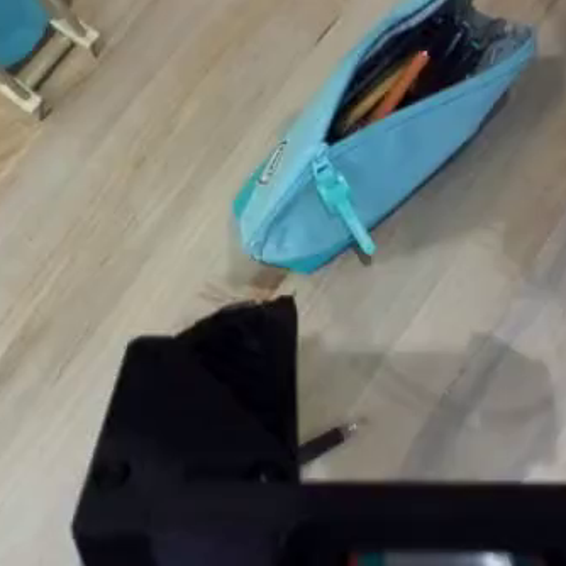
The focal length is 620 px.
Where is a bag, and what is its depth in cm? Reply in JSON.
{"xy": [331, 182], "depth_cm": 36.5}
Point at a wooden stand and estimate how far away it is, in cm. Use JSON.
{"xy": [19, 85], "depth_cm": 46.4}
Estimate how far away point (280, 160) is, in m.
0.408
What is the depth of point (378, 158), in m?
0.381
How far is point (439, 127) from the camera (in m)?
0.382
